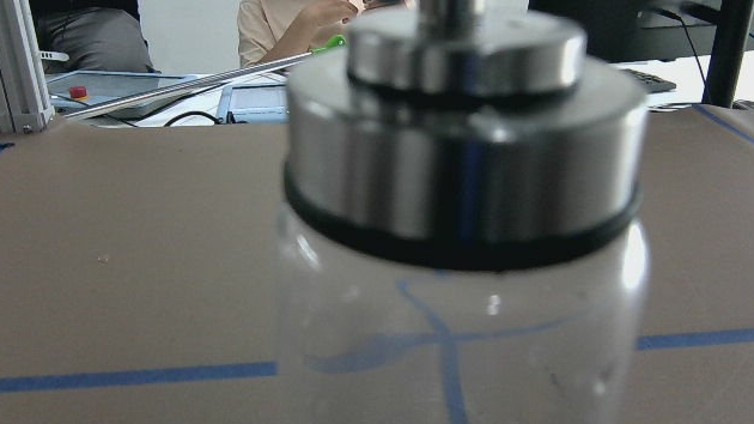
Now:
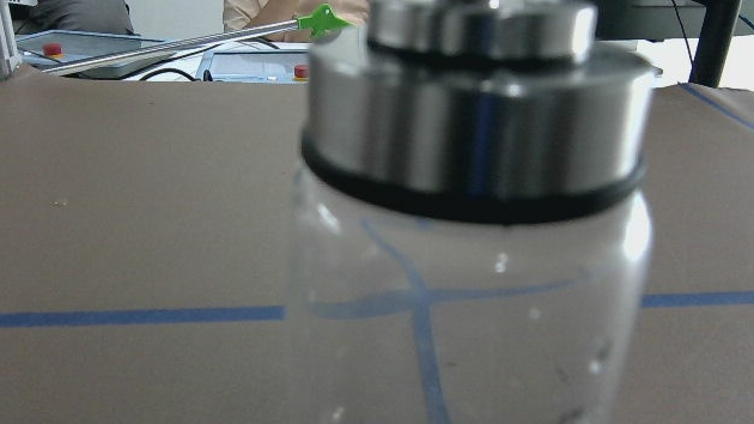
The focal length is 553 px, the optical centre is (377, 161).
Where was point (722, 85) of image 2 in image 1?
[736, 103]
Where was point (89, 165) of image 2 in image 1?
[126, 218]
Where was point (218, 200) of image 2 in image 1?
[251, 250]
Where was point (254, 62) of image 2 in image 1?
[273, 95]
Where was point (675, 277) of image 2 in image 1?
[696, 314]
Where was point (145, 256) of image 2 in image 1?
[187, 311]
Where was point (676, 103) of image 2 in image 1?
[690, 126]
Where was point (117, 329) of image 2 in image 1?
[167, 387]
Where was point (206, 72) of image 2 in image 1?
[229, 113]
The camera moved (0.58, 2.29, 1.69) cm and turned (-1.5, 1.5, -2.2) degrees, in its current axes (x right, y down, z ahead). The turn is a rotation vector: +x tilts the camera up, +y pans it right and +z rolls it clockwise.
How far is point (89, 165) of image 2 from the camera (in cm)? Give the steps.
In image 1: (126, 218)
Lens distortion: small
Corrected for the turn = (126, 218) rotated by (1.5, -1.5, 2.2) degrees = (107, 194)
Shift in y = 194 - 165 = 29 px
Pixels from centre = 194 - 161 = 33 px
Depth = (focal length · move down - pixels from centre · move ahead) / shift = (553 · 2.29 - 33 · 1.69) / 29 = (1266.37 - 55.77) / 29 = 1210.6 / 29 = 41.7 cm
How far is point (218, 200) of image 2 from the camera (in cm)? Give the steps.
In image 1: (251, 250)
Lens distortion: small
Corrected for the turn = (251, 250) rotated by (1.5, -1.5, 2.2) degrees = (233, 231)
Shift in y = 231 - 200 = 31 px
Pixels from centre = 231 - 161 = 70 px
Depth = (focal length · move down - pixels from centre · move ahead) / shift = (553 · 2.29 - 70 · 1.69) / 31 = (1266.37 - 118.3) / 31 = 1148.07 / 31 = 37.0 cm
